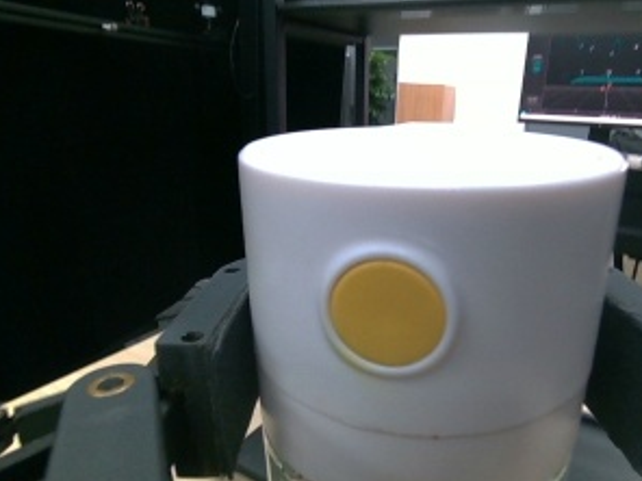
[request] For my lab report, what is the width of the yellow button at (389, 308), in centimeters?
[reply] 1.5 centimeters
